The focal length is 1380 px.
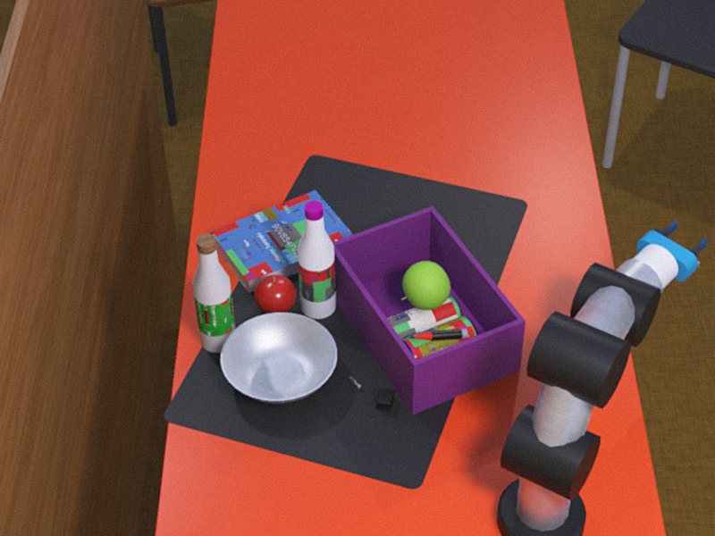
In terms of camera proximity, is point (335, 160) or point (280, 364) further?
point (335, 160)

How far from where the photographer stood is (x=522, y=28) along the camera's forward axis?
291.7 centimetres

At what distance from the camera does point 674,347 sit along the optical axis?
3531 mm

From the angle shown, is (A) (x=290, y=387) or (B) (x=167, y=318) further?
(B) (x=167, y=318)

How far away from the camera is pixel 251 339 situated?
227.0cm

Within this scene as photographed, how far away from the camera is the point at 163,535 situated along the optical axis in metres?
2.035

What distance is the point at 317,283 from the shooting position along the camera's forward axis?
227.5cm

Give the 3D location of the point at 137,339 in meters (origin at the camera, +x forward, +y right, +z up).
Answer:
(3.173, -0.508, -0.164)

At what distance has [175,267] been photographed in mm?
3753

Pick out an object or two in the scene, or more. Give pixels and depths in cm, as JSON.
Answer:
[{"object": "bottle", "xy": [212, 297], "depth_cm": 218.9}]

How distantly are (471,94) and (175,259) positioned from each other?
1.290 m

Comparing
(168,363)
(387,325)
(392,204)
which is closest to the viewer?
(387,325)

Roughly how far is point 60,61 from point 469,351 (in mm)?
884

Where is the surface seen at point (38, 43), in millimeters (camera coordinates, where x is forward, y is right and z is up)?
(2238, -518, 366)

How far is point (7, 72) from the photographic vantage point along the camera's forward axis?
6.709 ft

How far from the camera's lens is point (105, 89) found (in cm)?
281.9

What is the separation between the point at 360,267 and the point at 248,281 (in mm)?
195

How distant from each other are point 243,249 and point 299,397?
366mm
